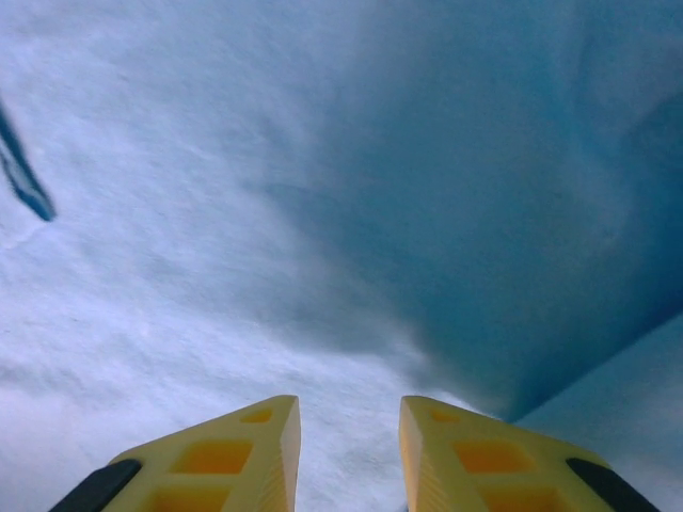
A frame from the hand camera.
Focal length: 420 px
Identify the one closer to the camera: the spot at 626,390 or the spot at 226,357.
a) the spot at 226,357 b) the spot at 626,390

b

Compare the depth of the spot at 102,194 and the spot at 476,419. Which is farther?
a) the spot at 102,194 b) the spot at 476,419

a

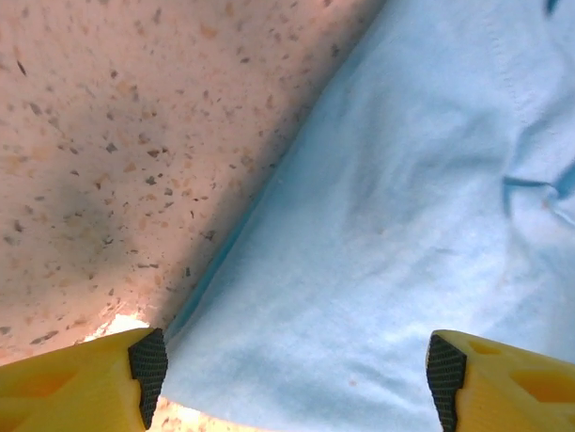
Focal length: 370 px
Identify the one closer to the camera: the spot at 499,275 or the spot at 239,32.
a) the spot at 499,275 b) the spot at 239,32

b

Compare the depth of the spot at 560,245 and the spot at 437,266. Which is farther?
a) the spot at 437,266 b) the spot at 560,245

b

